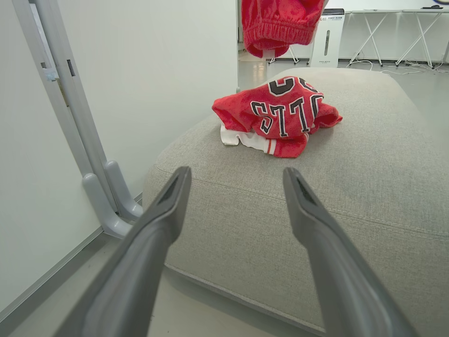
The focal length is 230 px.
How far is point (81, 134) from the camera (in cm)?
53.0
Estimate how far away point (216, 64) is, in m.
1.03
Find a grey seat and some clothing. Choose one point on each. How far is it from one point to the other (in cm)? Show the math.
Grey seat: pixel (396, 196), depth ≈ 28.2 cm
Clothing: pixel (277, 111), depth ≈ 34.6 cm
Gap across the image ≈ 17.9 cm
Depth gap = 34.6 − 28.2 = 6.4 cm
Straight-line distance = √(gap across the image² + depth gap²) = √(17.9² + 6.4²) = 19.0 cm
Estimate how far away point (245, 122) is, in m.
0.38
